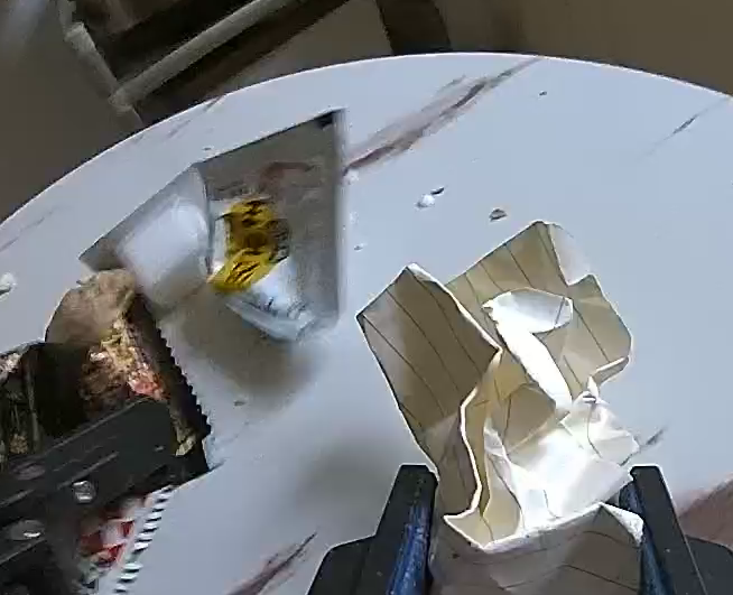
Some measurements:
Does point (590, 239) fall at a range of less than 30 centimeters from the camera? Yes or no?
yes
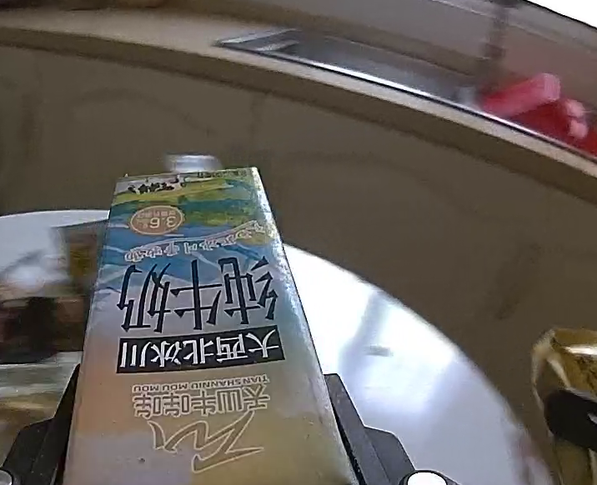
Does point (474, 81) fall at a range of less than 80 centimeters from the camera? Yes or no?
no
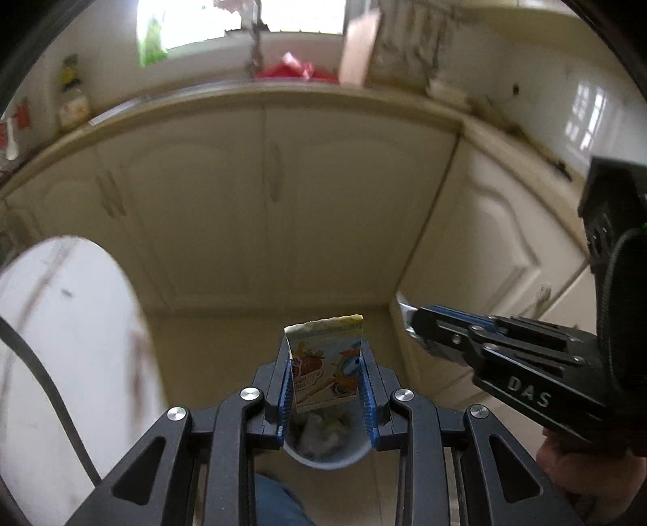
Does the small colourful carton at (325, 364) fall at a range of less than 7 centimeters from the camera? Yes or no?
no
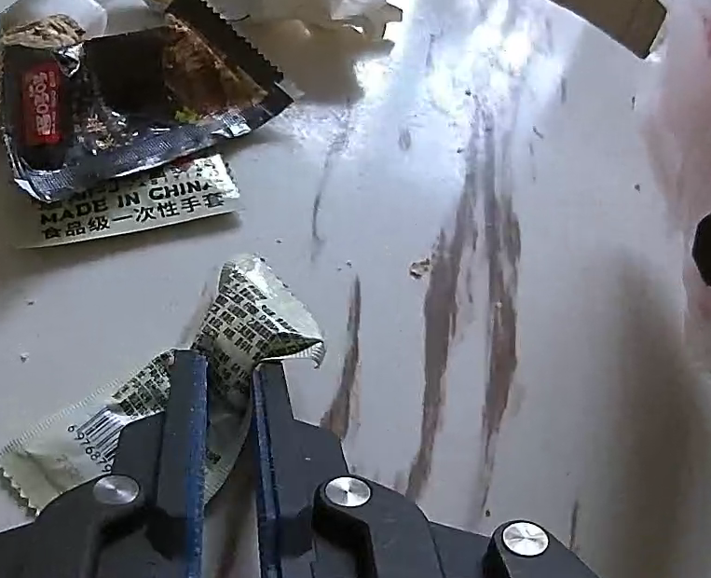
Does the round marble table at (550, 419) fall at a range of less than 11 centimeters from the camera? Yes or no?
no
